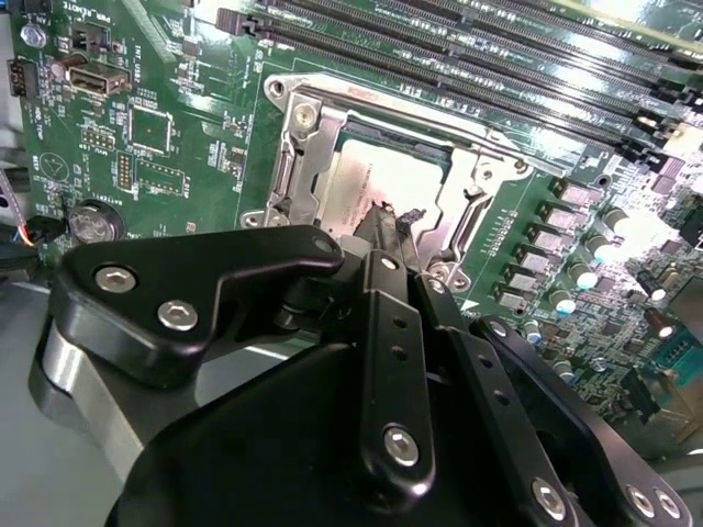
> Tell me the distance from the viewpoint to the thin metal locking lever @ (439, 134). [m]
0.156m
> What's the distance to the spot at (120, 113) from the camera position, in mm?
165mm
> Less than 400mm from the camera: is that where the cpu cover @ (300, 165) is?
Yes
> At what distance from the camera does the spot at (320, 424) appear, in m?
0.071m
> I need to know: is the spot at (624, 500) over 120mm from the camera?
No
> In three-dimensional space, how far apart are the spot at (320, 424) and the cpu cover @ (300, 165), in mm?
112mm
